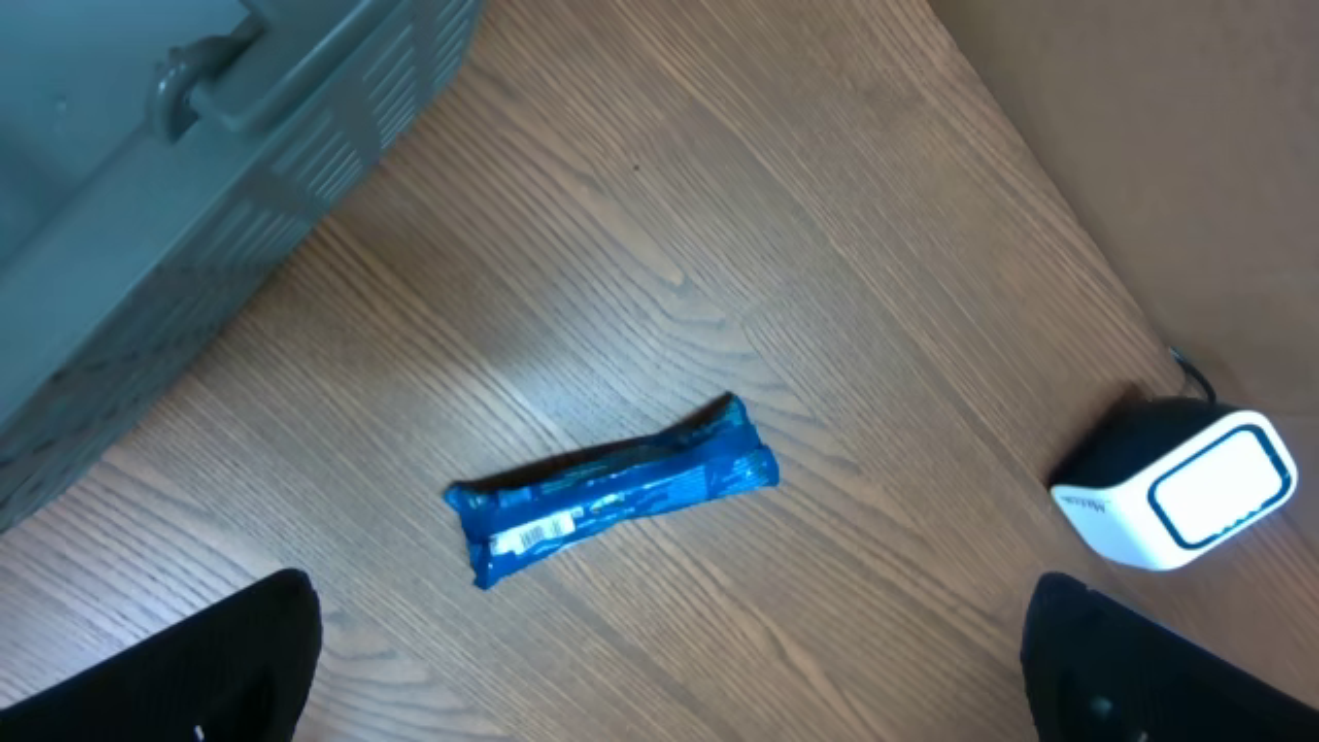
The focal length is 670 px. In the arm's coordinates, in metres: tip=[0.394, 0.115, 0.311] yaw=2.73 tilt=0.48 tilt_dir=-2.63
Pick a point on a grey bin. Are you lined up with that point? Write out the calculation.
Grey bin: pixel (186, 153)
Spot straight below the gripper: (502, 385)
Offset right in the picture: about -0.089 m
Offset up in the picture: about 0.080 m
Picture right, in the arm's axes = (cos(yaw), sin(yaw)) = (cos(2.73), sin(2.73)) = (-0.916, 0.400)
Picture up, in the arm's axes = (-sin(yaw), cos(yaw)) = (-0.400, -0.916)
Move = offset right * picture right + offset up * picture up = -0.089 * (-0.916, 0.400) + 0.080 * (-0.400, -0.916) = (0.050, -0.109) m
Goal = tip + move = (0.394, 0.115) + (0.050, -0.109) = (0.444, 0.006) m
Length of the move = sqrt(0.050^2 + (-0.109)^2) = 0.120 m
Lined up (within 0.02 m)? 0.120 >= 0.02, so no
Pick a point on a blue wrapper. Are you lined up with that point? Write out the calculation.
Blue wrapper: pixel (703, 462)
Spot straight below the gripper: (502, 385)
Offset right in the picture: about 0.115 m
Offset up in the picture: about -0.045 m
Picture right, in the arm's axes = (cos(yaw), sin(yaw)) = (cos(2.73), sin(2.73)) = (-0.916, 0.400)
Picture up, in the arm's axes = (-sin(yaw), cos(yaw)) = (-0.400, -0.916)
Move = offset right * picture right + offset up * picture up = 0.115 * (-0.916, 0.400) + (-0.045) * (-0.400, -0.916) = (-0.087, 0.087) m
Goal = tip + move = (0.394, 0.115) + (-0.087, 0.087) = (0.307, 0.202) m
Length of the move = sqrt((-0.087)^2 + 0.087^2) = 0.123 m
Lined up (within 0.02 m)? 0.123 >= 0.02, so no
